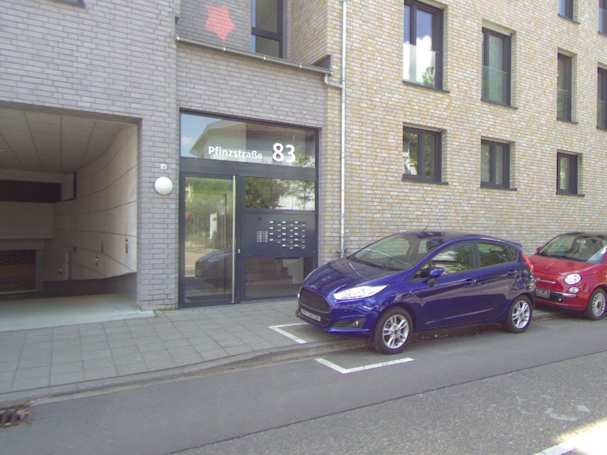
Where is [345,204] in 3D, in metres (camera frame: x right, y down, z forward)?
(0.87, -0.46, 9.06)

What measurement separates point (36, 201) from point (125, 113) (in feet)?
50.7

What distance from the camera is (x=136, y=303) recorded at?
7404 millimetres

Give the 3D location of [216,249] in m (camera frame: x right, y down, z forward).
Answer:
(-1.95, 0.48, 9.94)

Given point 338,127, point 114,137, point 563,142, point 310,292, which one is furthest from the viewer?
point 563,142

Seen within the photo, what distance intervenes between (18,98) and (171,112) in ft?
6.83

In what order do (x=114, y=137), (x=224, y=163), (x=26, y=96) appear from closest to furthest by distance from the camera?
(x=26, y=96), (x=224, y=163), (x=114, y=137)

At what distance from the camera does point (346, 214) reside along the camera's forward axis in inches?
357

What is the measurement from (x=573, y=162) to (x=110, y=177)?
13.5m

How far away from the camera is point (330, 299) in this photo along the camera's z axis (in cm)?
542

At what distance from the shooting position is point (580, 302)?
757cm

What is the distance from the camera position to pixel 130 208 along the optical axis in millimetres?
8066

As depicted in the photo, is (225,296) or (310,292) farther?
(225,296)

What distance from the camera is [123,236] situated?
29.5 feet

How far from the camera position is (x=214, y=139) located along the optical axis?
9.69 meters

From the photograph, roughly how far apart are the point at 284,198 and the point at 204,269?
259cm

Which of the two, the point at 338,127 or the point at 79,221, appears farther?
the point at 79,221

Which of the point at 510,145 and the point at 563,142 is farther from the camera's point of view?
the point at 563,142

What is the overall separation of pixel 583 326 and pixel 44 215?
2079 cm

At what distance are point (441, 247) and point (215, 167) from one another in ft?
13.9

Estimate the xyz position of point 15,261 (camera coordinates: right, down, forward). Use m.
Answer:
(-17.07, 1.97, 26.83)

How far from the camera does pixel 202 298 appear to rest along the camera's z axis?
7.92m

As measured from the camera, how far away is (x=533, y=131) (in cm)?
1214
